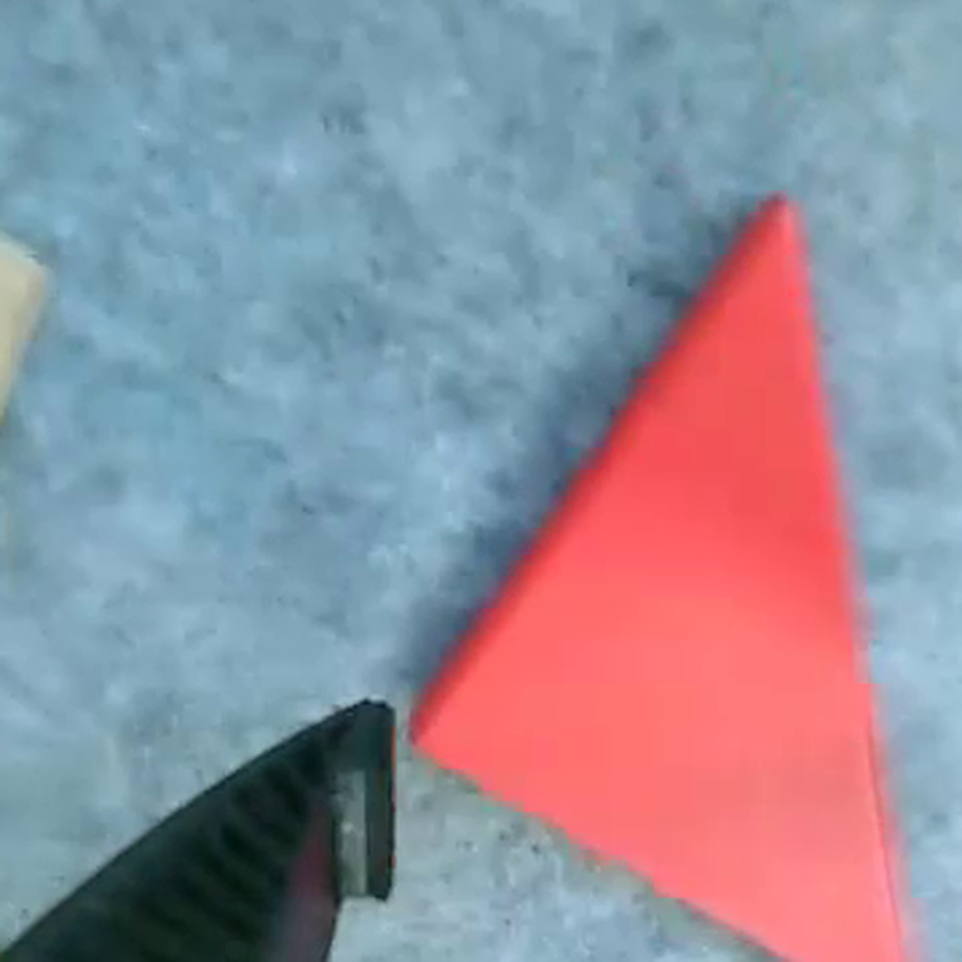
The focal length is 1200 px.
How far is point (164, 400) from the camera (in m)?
0.126
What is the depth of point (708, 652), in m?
0.131
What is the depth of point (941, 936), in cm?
15.0
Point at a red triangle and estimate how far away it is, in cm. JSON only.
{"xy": [657, 692], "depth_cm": 13.3}
